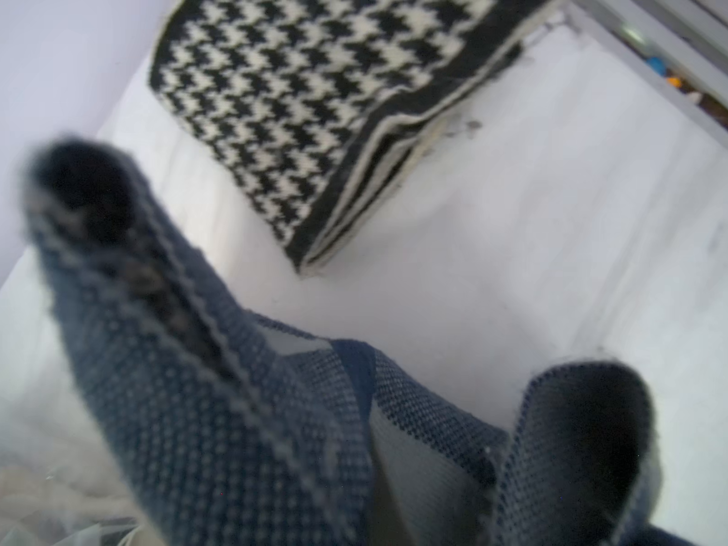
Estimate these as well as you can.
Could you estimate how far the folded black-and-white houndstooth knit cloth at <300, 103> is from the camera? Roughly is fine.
Approx. 187 mm.
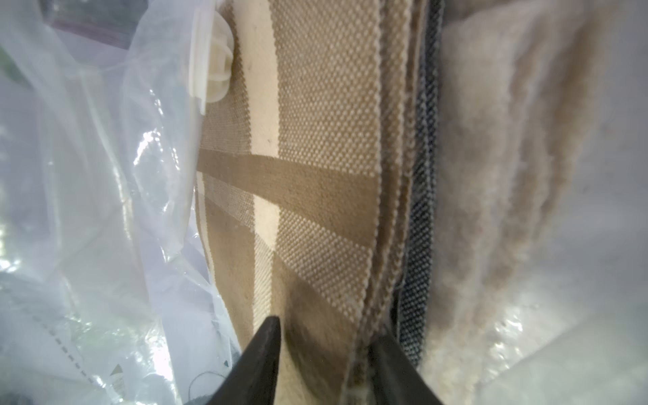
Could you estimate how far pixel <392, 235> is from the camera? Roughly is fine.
Approx. 72 mm.
